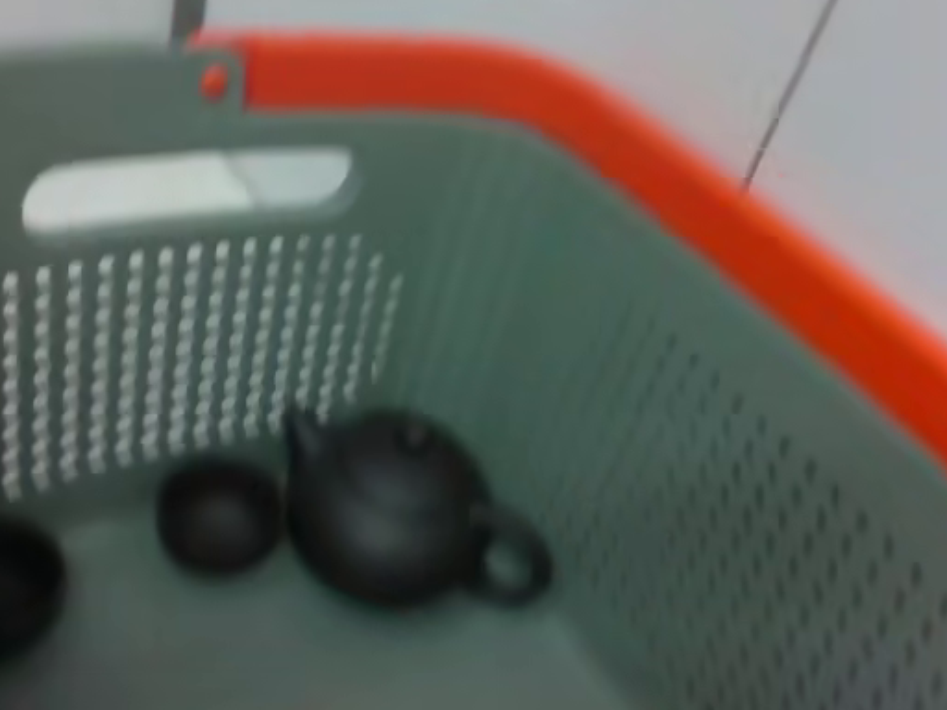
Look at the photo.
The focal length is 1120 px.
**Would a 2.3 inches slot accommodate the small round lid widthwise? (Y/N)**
Y.

